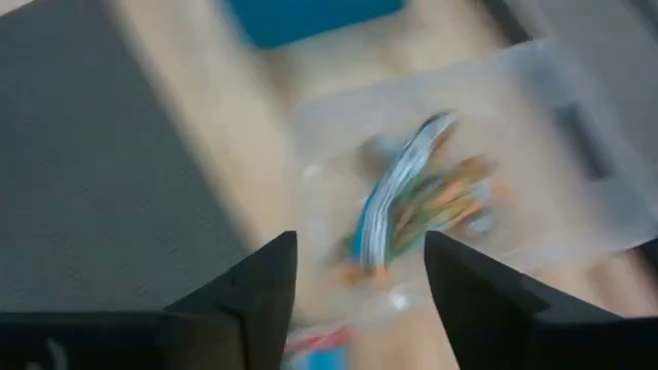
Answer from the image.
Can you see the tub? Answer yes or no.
yes
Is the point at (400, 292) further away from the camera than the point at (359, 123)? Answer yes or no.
no
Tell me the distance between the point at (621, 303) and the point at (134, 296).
370 mm
